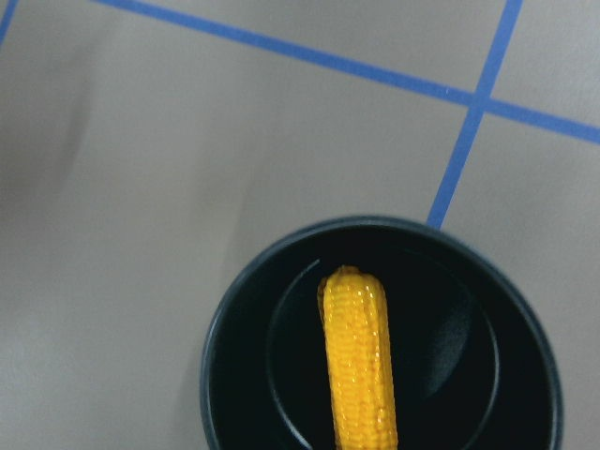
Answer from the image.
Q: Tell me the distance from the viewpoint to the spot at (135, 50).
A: about 38.2 cm
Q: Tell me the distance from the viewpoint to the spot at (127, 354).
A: about 35.3 cm
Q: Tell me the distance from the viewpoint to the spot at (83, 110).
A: about 38.9 cm
